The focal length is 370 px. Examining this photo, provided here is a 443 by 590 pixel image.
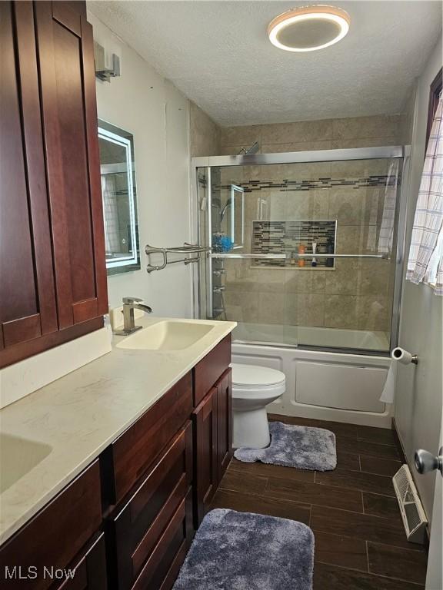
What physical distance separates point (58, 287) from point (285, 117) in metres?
2.78

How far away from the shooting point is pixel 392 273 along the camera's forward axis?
9.14 ft

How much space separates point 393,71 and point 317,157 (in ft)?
2.31

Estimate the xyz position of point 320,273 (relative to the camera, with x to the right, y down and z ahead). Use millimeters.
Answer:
(878, -195, 3307)

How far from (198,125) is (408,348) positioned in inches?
90.7

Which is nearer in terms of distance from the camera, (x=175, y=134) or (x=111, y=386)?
(x=111, y=386)

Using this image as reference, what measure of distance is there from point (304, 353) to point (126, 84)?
214 centimetres

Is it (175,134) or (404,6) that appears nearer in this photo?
(404,6)

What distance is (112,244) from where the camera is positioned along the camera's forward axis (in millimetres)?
1917

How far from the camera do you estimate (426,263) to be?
5.50 ft

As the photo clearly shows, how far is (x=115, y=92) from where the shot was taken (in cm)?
192

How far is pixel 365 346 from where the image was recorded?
2.89m

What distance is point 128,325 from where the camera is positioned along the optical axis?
189 centimetres

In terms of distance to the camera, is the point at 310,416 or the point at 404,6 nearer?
the point at 404,6

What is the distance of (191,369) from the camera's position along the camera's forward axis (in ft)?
4.95

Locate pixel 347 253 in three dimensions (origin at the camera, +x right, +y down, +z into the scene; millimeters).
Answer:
(1096, -359, 3246)

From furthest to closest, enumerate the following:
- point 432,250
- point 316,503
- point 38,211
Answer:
1. point 316,503
2. point 432,250
3. point 38,211

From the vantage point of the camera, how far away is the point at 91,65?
136 centimetres

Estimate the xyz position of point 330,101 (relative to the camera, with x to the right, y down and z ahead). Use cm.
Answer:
(83, -148, 285)

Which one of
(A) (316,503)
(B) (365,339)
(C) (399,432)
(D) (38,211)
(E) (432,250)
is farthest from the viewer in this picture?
(B) (365,339)

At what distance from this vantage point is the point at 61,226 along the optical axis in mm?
1226

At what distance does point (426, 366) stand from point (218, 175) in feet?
7.04

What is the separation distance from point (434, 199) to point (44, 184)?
5.34 ft
